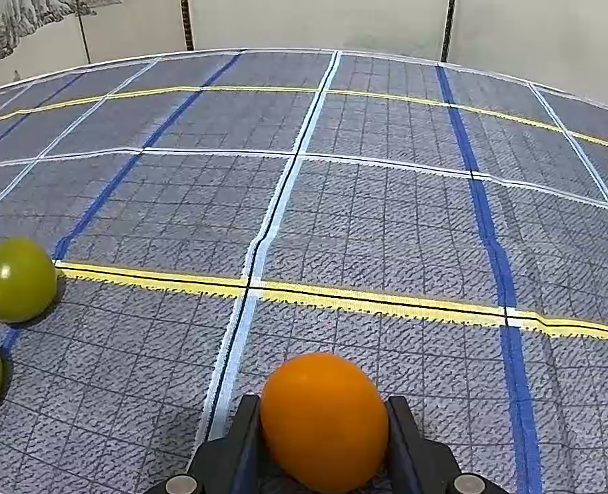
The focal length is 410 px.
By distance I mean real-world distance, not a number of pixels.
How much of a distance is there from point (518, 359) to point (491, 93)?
0.959ft

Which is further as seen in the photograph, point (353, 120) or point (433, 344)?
point (353, 120)

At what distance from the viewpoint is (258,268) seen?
0.172m

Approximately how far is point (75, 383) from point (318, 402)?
0.322 ft

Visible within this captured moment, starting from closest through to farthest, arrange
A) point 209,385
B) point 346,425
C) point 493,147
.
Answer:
point 346,425, point 209,385, point 493,147

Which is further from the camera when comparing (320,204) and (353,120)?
(353,120)

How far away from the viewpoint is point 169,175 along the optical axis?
0.756 feet

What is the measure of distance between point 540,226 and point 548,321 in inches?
2.61

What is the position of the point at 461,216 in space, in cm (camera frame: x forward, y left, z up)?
(19.7, -7.9, 1.7)

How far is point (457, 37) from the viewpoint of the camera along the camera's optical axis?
639mm

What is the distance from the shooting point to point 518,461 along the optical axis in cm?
10.6

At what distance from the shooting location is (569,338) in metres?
0.140

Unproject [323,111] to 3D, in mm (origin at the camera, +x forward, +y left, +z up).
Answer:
(287, -14, 99)

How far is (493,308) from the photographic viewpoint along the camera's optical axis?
0.153 m

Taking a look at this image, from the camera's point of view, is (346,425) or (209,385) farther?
(209,385)

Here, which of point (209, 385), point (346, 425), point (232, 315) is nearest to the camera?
point (346, 425)

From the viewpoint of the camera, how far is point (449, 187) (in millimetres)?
216

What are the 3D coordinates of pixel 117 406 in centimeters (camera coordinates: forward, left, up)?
(12.5, 6.6, -5.4)

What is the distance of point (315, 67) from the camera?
36.6 centimetres

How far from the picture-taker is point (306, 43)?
0.718 metres

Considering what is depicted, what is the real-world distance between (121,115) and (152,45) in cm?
65.3

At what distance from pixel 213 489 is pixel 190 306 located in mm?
94
